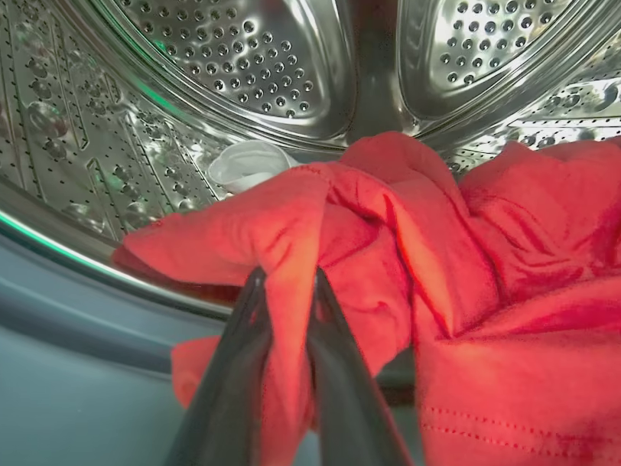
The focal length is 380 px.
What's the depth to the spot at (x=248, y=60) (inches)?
13.0 in.
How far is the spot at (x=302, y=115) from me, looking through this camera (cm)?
36.5 cm.
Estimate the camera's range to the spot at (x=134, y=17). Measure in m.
0.307 m.
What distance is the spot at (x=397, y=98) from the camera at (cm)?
33.9 cm.
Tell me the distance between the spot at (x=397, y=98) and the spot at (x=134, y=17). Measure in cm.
24.5 cm.
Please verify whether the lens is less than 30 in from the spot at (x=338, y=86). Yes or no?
Yes.
